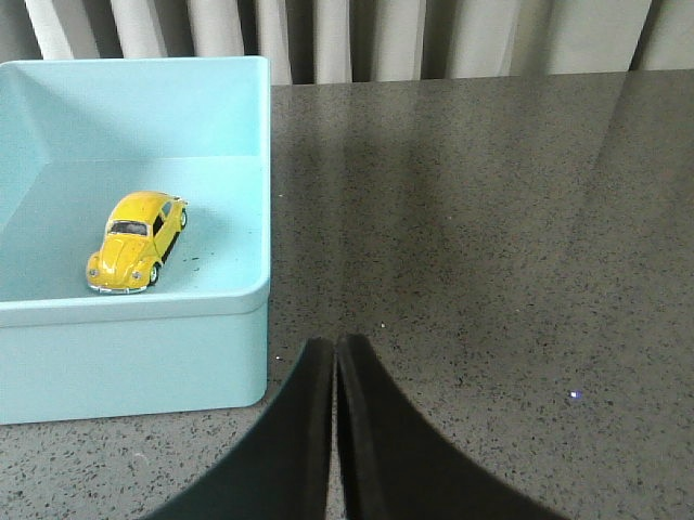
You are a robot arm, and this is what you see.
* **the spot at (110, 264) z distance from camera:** 0.375 meters
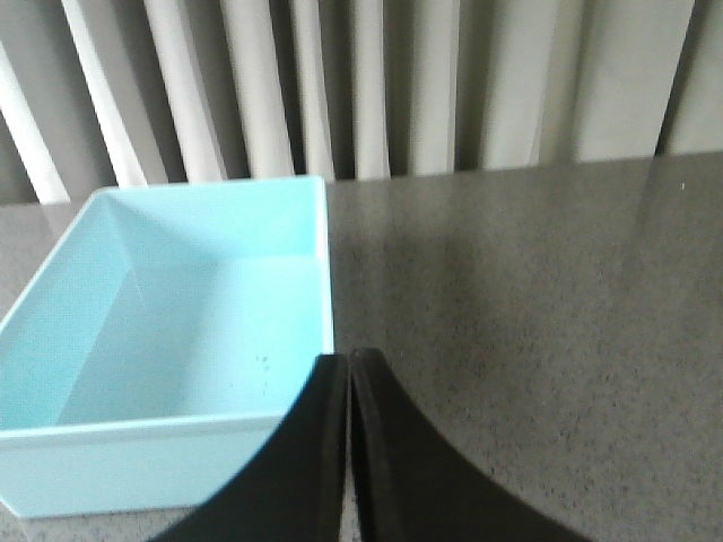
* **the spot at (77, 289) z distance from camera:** 0.515 meters
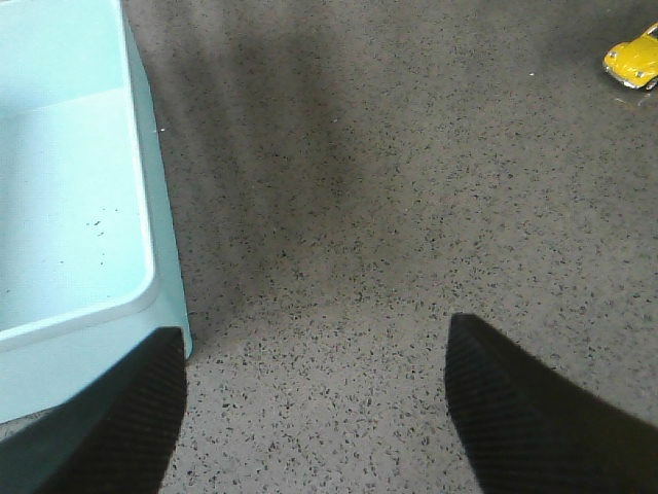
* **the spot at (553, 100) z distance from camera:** 0.440 meters
